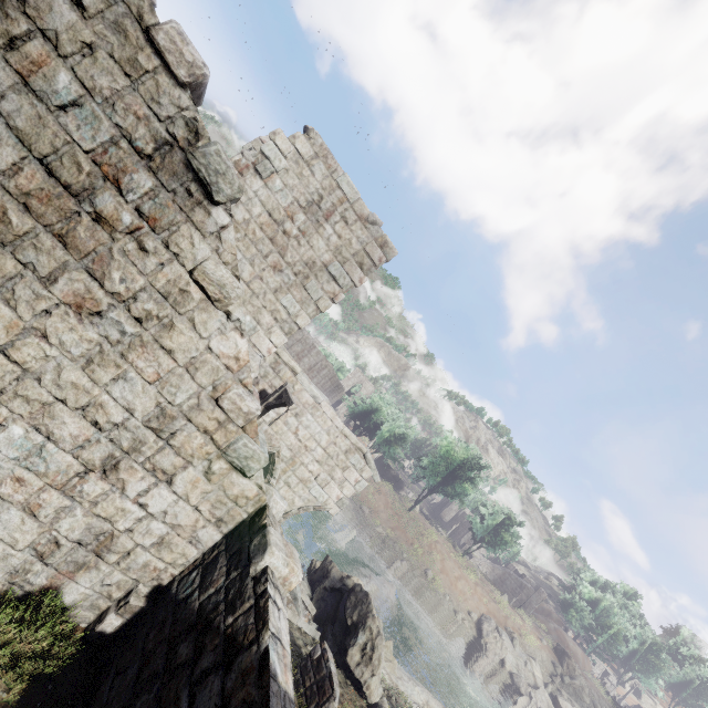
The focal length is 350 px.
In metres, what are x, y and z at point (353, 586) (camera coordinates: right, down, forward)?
(-0.02, 8.20, 12.47)

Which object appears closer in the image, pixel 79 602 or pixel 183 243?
pixel 183 243

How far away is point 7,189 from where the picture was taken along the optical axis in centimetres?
409

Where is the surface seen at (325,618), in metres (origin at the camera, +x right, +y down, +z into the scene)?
(-0.97, 9.07, 12.12)

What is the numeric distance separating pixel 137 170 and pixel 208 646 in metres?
6.07

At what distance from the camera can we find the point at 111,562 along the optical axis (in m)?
5.53

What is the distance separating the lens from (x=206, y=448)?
5621 millimetres

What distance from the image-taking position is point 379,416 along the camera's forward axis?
53031 mm

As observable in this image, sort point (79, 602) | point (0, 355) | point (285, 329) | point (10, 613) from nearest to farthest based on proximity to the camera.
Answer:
point (0, 355) < point (10, 613) < point (79, 602) < point (285, 329)

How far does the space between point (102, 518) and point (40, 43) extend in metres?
6.08

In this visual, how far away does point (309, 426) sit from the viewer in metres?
11.9

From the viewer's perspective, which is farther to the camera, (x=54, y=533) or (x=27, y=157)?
(x=54, y=533)

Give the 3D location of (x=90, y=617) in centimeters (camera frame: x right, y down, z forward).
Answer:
(-421, 421, 564)

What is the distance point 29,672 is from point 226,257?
6.04m

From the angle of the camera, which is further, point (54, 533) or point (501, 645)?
point (501, 645)

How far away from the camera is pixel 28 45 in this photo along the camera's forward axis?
3.89m

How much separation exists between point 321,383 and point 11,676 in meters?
36.6

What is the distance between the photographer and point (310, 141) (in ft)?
31.9

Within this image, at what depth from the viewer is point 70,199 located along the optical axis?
430 centimetres

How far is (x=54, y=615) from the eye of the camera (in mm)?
5242

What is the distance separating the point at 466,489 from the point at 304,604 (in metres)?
40.3

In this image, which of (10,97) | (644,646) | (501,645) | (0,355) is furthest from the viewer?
(644,646)

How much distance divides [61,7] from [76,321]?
138 inches
